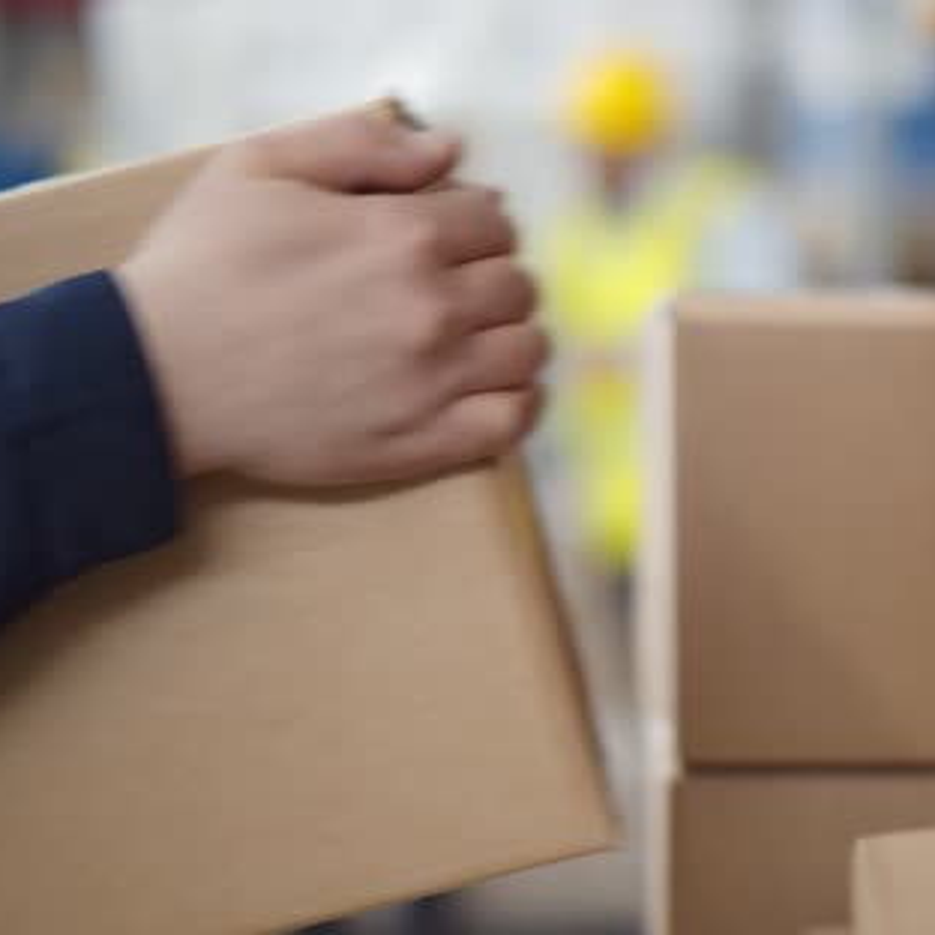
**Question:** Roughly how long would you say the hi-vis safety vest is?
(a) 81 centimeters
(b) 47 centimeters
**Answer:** a

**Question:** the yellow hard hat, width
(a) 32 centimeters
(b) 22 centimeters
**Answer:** b

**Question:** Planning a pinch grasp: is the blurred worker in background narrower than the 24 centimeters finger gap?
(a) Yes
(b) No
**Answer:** b

